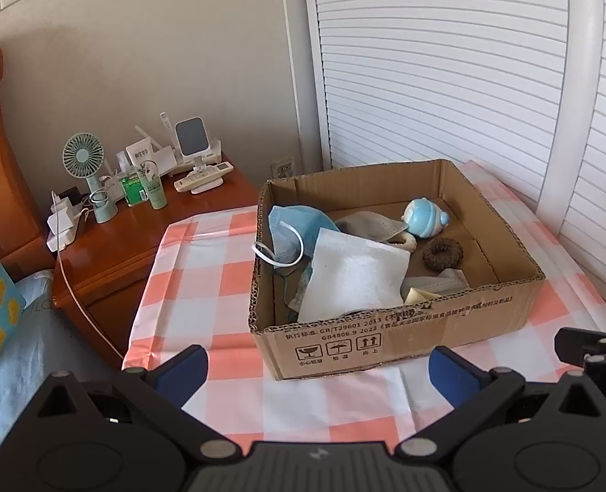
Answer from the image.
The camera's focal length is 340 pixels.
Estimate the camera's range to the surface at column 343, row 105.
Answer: I'd say 90.6 centimeters.
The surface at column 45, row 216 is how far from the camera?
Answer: Estimated at 79.0 centimeters.
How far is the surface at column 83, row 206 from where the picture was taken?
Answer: I'd say 73.6 centimeters.
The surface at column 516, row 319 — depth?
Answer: The surface at column 516, row 319 sits about 27.3 centimeters away.
